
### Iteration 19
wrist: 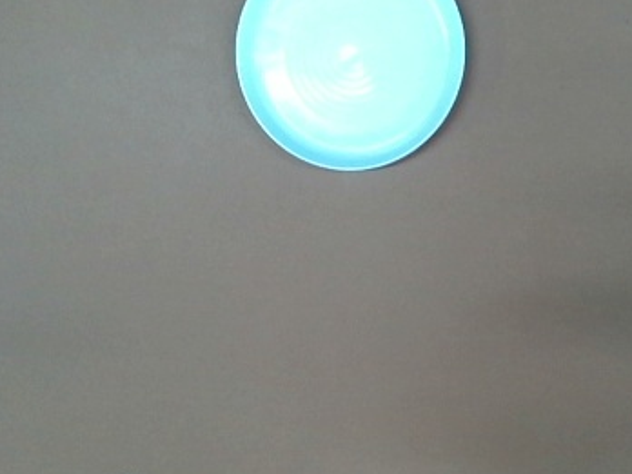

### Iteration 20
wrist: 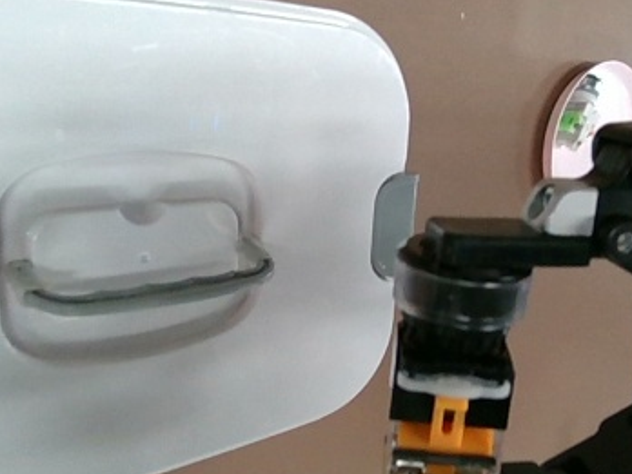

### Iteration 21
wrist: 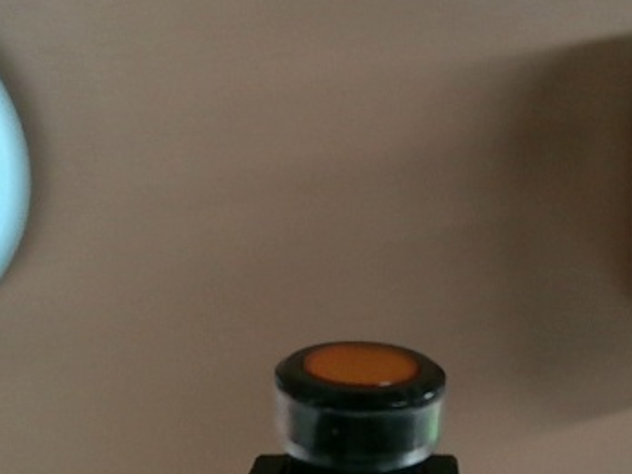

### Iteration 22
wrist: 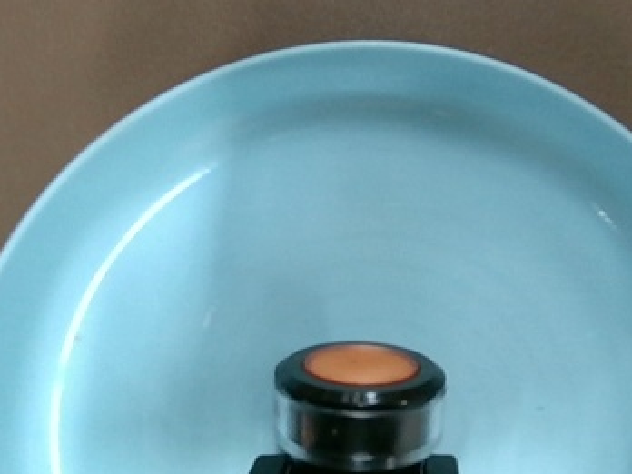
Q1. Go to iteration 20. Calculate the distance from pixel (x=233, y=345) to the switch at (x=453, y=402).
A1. ~22.9 cm

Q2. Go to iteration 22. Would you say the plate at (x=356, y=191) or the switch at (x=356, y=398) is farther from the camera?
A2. The plate

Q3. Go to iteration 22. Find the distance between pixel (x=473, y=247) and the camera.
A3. ~16.7 cm

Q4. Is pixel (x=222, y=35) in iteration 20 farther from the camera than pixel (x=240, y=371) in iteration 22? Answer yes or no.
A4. Yes

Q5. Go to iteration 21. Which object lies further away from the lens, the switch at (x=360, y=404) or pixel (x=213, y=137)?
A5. Pixel (x=213, y=137)

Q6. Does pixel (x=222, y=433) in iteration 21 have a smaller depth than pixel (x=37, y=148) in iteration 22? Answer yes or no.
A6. No

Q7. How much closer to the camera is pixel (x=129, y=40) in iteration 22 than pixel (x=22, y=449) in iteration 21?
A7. 22.6 cm

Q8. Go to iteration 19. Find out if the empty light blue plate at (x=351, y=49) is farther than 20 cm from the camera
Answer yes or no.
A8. Yes

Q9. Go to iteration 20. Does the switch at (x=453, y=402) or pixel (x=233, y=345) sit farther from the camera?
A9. Pixel (x=233, y=345)

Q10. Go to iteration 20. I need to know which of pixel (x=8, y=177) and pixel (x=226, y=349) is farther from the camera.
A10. Pixel (x=226, y=349)

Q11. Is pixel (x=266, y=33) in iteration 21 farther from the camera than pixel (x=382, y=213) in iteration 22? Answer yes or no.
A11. Yes

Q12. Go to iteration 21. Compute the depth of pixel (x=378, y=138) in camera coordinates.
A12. ~38.7 cm

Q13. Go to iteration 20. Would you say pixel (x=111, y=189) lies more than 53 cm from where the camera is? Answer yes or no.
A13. No

